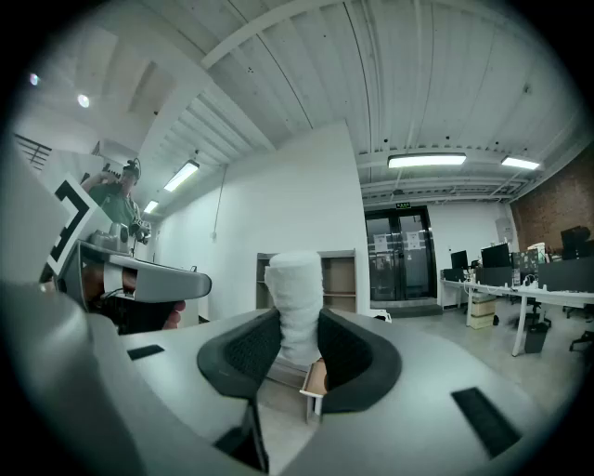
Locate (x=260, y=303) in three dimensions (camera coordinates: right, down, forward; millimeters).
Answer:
(-375, 616, 1246)

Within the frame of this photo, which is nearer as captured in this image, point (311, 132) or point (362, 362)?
point (362, 362)

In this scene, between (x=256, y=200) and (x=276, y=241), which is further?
(x=256, y=200)

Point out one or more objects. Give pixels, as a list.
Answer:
- open drawer [315,376]

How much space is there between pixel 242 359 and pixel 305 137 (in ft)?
6.531

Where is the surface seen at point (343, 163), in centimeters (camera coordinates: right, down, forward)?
(43.9, -75.2, 125.8)

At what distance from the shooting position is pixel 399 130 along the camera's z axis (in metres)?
1.385

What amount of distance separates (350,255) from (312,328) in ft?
3.102

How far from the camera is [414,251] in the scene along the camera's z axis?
3.040m

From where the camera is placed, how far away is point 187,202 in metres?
2.544

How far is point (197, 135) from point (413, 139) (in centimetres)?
303.0

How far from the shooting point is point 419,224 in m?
3.061

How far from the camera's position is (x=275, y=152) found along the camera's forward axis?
1681 mm

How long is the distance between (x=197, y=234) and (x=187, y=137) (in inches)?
59.72

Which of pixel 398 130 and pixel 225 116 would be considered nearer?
pixel 225 116

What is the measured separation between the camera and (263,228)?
4.885 ft

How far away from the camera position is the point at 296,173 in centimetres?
145.6

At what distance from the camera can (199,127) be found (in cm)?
127.6
